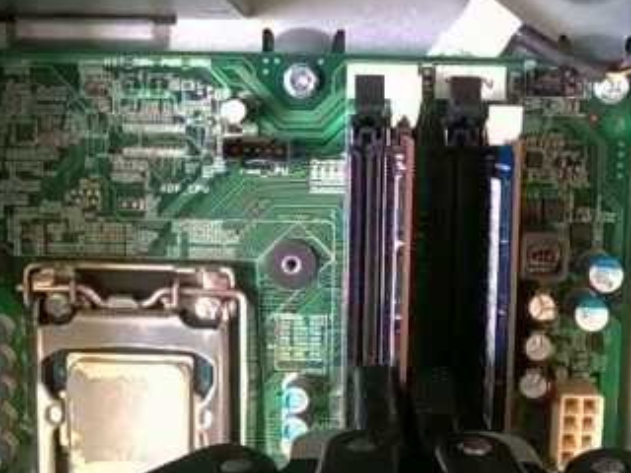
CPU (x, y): x=125, y=416
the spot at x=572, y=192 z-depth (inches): 7.2
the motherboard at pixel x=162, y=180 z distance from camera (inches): 7.3
